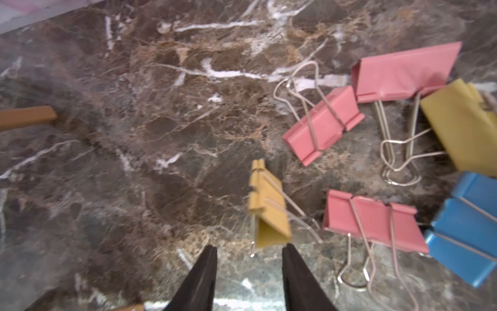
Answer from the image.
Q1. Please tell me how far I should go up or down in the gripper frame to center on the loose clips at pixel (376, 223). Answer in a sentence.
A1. The vertical component of the loose clips at pixel (376, 223)'s offset from the gripper axis, in the wrist image, is 0.6 centimetres up.

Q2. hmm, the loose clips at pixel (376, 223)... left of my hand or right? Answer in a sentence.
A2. To bring the tool in line with the loose clips at pixel (376, 223), nudge it right.

